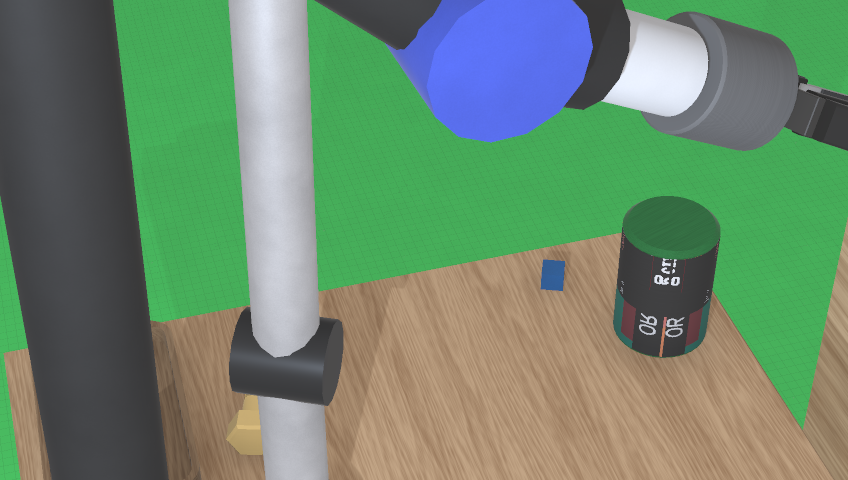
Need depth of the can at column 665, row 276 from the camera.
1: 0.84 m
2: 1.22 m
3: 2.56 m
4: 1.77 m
2: 1.22 m
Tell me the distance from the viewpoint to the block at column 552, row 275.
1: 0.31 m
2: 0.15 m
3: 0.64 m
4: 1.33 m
4: 1.33 m
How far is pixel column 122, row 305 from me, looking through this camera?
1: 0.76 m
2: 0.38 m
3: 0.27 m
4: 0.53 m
1: 0.76 m
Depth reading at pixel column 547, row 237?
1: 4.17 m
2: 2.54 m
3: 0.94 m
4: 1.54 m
2: 2.54 m
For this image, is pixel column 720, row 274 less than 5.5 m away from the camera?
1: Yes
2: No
1: Yes
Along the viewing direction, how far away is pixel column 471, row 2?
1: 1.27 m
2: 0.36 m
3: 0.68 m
3: 0.68 m
